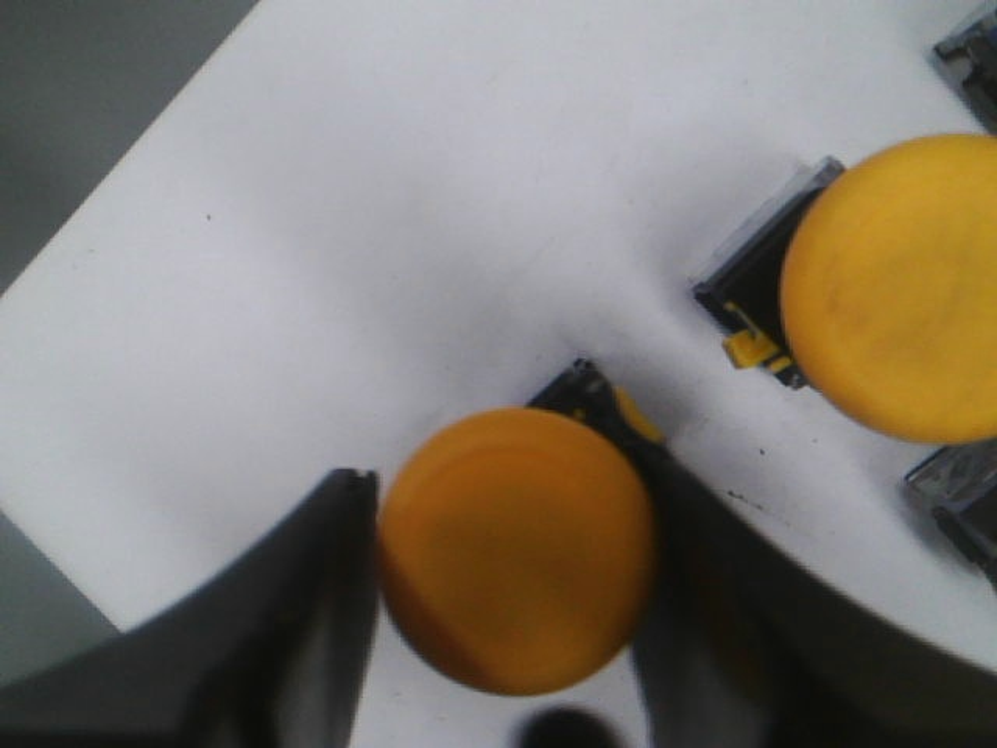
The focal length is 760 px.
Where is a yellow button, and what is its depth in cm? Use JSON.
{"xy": [888, 303], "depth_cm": 9.2}
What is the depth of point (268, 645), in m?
0.071
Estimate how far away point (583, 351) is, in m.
0.172
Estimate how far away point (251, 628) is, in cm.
7.2
